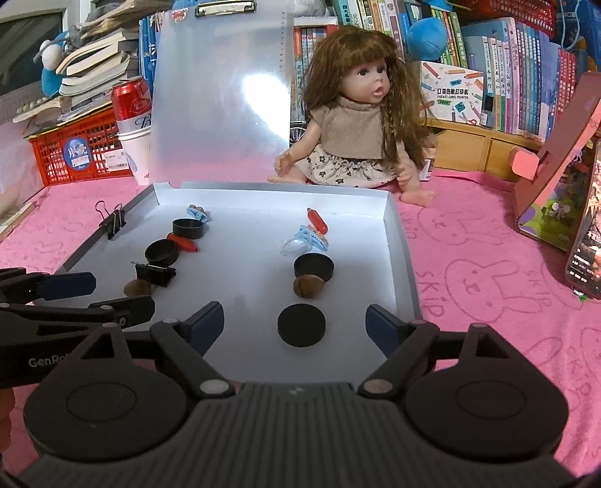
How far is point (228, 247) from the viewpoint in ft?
0.880

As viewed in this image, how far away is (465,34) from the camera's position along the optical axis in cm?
34.1

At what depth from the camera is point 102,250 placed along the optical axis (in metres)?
0.252

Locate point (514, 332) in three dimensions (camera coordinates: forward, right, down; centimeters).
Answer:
(17.2, 18.1, 7.8)

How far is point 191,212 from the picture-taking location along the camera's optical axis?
0.306 metres

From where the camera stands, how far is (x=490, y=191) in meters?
0.378

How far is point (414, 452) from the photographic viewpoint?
3.5 cm

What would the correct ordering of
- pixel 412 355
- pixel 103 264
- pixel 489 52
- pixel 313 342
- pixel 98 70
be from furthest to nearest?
1. pixel 98 70
2. pixel 489 52
3. pixel 103 264
4. pixel 313 342
5. pixel 412 355

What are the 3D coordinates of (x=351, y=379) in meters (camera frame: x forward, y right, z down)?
(0.158, 0.034, 0.088)

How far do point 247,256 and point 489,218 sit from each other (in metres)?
0.313

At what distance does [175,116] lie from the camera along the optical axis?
37.9cm

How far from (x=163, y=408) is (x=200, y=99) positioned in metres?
0.432

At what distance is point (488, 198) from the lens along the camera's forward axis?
1.179ft

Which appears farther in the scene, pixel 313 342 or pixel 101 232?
pixel 101 232

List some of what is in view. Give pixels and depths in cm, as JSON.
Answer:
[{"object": "black disc", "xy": [301, 325], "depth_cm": 18.8}]

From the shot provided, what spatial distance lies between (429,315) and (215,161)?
1.132ft

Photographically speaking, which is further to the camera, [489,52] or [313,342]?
[489,52]

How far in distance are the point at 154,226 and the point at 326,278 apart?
0.213 metres
